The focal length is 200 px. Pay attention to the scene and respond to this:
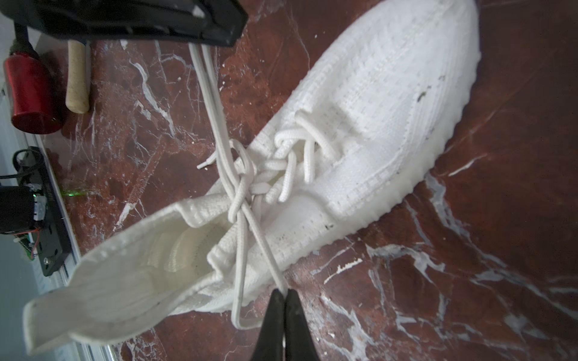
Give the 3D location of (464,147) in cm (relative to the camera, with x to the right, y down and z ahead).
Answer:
(10.5, -1.9, 11.7)

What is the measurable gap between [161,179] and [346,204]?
0.650 ft

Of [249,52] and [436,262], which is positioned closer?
[436,262]

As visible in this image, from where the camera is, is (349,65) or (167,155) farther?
(167,155)

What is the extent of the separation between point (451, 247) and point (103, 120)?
0.388 meters

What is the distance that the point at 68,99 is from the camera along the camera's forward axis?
0.268 m

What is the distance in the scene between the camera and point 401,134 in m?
0.103

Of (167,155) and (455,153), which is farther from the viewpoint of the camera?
(167,155)

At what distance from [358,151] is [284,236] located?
64 mm

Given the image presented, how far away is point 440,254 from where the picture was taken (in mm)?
120

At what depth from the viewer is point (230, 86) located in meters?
0.187

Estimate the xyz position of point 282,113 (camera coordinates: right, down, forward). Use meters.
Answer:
(0.000, -0.038, 0.121)

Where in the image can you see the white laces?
[241,193]

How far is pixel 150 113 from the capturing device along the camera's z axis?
0.761 ft

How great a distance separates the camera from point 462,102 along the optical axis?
0.340 feet

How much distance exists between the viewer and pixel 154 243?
0.119 m

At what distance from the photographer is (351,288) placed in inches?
5.48

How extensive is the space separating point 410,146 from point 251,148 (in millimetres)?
87
